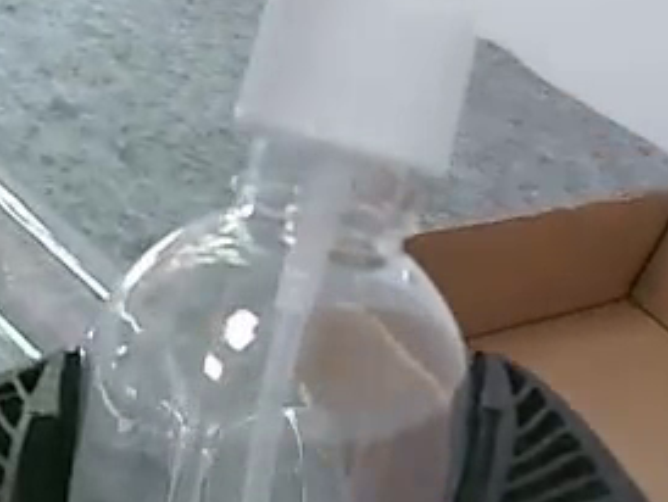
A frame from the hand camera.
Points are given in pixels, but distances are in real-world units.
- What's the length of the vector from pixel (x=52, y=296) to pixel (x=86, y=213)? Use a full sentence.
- Pixel (x=86, y=213) lies at a distance from pixel (x=52, y=296) of about 4.6 cm.
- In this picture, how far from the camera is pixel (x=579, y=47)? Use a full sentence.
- Along the camera's viewing axis, pixel (x=579, y=47) is 54.7 cm out.
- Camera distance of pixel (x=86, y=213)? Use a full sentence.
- In this image, the depth of pixel (x=86, y=213) is roughly 36.5 cm.
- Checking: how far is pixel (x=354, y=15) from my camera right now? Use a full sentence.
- The camera sees pixel (x=354, y=15) at a depth of 11.6 cm.
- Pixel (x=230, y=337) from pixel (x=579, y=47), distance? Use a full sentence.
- distance from pixel (x=230, y=337) to pixel (x=579, y=47) is roughly 45.9 cm
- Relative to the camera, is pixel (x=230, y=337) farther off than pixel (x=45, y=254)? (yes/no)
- no
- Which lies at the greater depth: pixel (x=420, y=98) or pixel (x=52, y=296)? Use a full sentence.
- Ranking pixel (x=420, y=98) and pixel (x=52, y=296) by depth, the farther comes out as pixel (x=52, y=296).
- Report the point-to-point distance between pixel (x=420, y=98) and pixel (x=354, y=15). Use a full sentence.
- From pixel (x=420, y=98) to pixel (x=354, y=15) it is 1.2 cm.
